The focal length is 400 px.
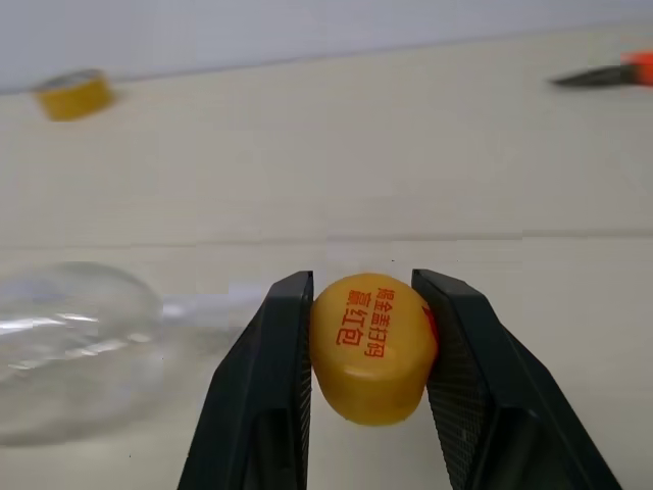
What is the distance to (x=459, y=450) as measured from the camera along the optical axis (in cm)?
7.0

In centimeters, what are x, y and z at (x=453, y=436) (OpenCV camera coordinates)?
(2.5, 3.5, 7.4)

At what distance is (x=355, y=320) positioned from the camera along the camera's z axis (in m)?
0.079

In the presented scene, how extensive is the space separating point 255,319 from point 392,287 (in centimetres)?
2.9

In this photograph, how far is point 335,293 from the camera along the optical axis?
0.085 metres

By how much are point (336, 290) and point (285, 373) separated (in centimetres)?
2.8

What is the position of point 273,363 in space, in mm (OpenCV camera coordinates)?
(-8, 19, 63)

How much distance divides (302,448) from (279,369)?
0.048 ft

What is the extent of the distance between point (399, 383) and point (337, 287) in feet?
0.079

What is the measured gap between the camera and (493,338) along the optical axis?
0.222 ft

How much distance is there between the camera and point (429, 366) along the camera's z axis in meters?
0.076

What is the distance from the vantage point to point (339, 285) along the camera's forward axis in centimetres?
8.7

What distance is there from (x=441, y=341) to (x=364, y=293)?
0.058 feet

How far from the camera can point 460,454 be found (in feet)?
0.227

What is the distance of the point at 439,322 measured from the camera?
7.9cm

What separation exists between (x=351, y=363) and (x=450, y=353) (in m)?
0.019

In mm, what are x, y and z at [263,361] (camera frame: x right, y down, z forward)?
(-9, 19, 64)

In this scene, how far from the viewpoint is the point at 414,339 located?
0.075 meters
